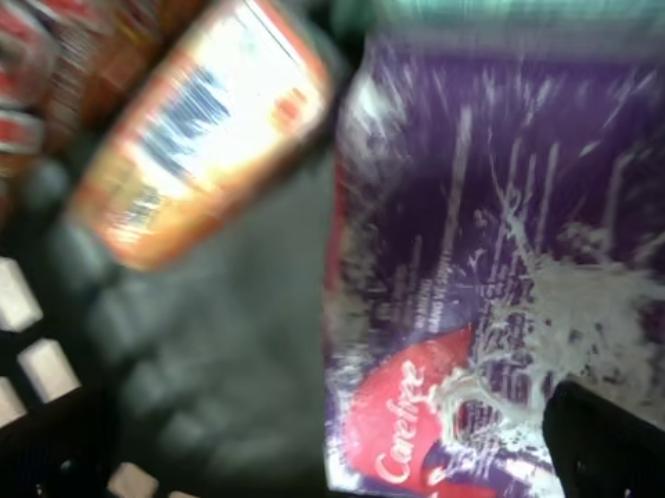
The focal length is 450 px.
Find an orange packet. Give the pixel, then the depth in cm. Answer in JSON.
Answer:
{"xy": [207, 132], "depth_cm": 10.3}

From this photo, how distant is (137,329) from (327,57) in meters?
0.142

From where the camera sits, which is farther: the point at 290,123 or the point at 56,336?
the point at 56,336

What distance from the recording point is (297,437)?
0.195 m

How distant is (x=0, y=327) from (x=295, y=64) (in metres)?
0.143

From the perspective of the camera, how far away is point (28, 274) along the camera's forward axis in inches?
6.61

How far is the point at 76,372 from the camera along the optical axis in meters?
0.182

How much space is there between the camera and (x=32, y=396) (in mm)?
165

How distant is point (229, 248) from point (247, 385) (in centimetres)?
6.2

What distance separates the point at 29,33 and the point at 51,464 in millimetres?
102

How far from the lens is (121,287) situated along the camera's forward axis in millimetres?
182

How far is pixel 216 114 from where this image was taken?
0.102 m

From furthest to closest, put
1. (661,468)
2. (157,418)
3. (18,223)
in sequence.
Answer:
(157,418), (18,223), (661,468)

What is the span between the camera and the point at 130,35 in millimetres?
122

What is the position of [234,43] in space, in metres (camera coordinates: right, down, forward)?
(-0.021, -0.045, 0.098)

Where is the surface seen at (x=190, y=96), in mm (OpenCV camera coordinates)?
(-32, -35, 102)

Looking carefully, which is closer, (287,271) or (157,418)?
(287,271)

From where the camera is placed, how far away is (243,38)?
0.320 feet
